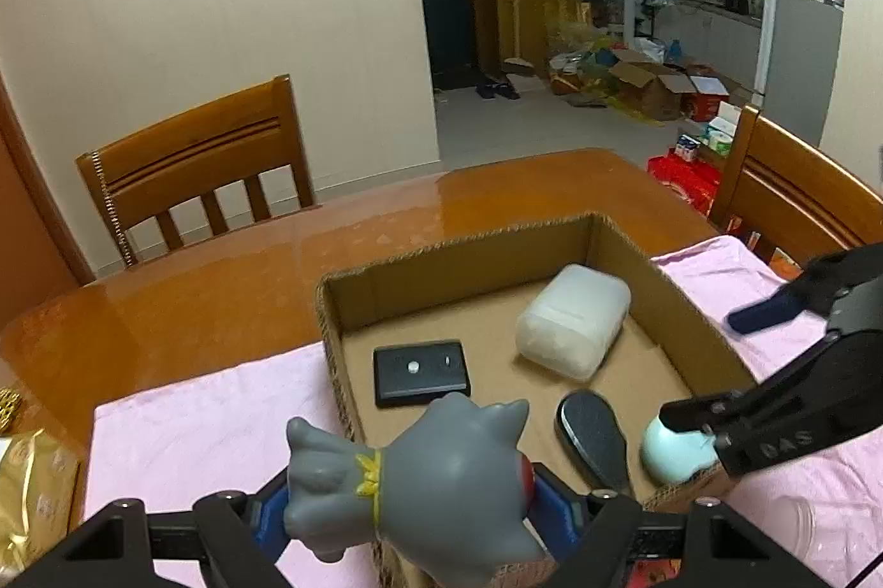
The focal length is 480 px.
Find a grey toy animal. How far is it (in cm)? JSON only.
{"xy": [450, 492], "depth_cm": 11.4}
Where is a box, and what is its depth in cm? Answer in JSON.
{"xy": [652, 89], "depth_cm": 238.8}
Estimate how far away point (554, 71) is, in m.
3.036
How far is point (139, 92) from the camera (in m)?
1.441
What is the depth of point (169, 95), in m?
1.506
